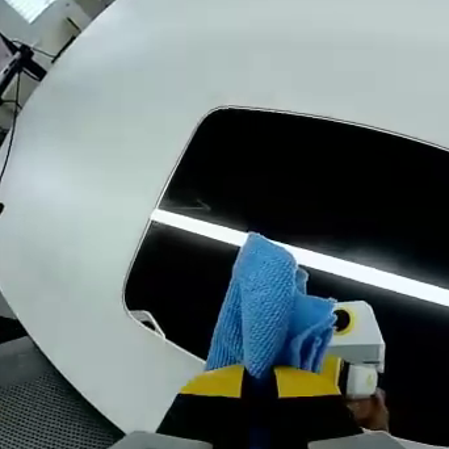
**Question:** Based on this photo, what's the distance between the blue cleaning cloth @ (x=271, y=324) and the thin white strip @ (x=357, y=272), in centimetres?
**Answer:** approx 5.6cm

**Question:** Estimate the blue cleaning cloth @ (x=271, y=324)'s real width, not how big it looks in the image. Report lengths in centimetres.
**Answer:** 4.7cm wide.

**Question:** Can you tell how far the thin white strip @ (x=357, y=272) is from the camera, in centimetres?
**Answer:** Around 12.6cm.

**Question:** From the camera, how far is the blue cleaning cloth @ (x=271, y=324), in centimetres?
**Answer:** The camera is 9.8cm from the blue cleaning cloth @ (x=271, y=324).

